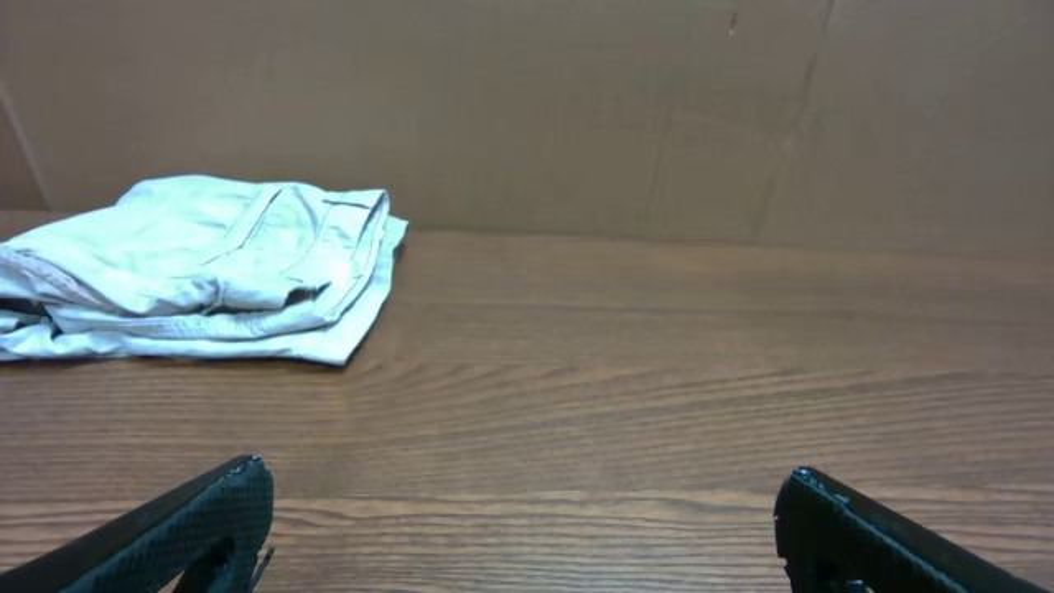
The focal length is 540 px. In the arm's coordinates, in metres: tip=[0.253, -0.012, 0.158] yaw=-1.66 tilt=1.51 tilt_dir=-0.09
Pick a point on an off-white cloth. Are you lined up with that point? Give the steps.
Off-white cloth: pixel (221, 269)
Where the gripper would land if lowered vertically: below the image
Offset right in the image: about -0.224 m
Offset up in the image: about 0.300 m
Image right, in the arm's axes = (cos(yaw), sin(yaw)) = (cos(-1.66), sin(-1.66)) = (-0.089, -0.996)
Image up, in the arm's axes = (-sin(yaw), cos(yaw)) = (0.996, -0.089)
Move = offset right * image right + offset up * image up = -0.224 * (-0.089, -0.996) + 0.300 * (0.996, -0.089) = (0.319, 0.196) m
Target = tip + move = (0.253, -0.012) + (0.319, 0.196) = (0.572, 0.184) m
Distance to move = sqrt(0.319^2 + 0.196^2) = 0.374 m
Lined up (within 0.02 m)? 0.374 >= 0.02, so no
